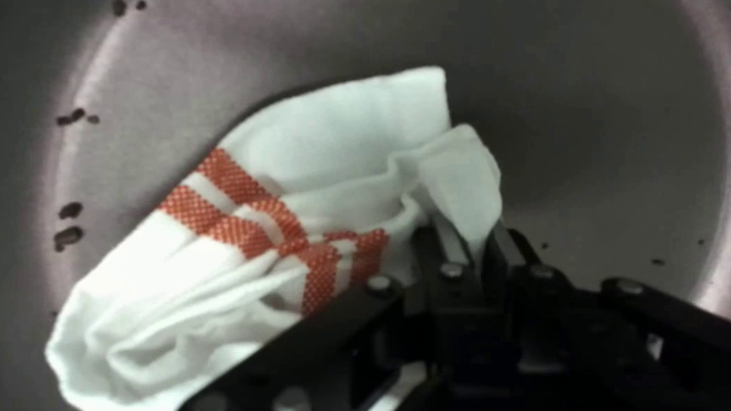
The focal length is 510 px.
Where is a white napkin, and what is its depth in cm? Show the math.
Pixel: (294, 214)
Edge pixels: (57, 374), (458, 126)
Size in pixels = sqrt((458 - 57)^2 + (374 - 126)^2) = 471 px
Real size: about 14.3 cm
Distance from the camera = focal length * real size / size in pixels = 510 * 14.3 / 471 = 15.5 cm
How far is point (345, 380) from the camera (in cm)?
10.5
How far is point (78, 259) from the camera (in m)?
0.166
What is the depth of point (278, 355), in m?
0.098
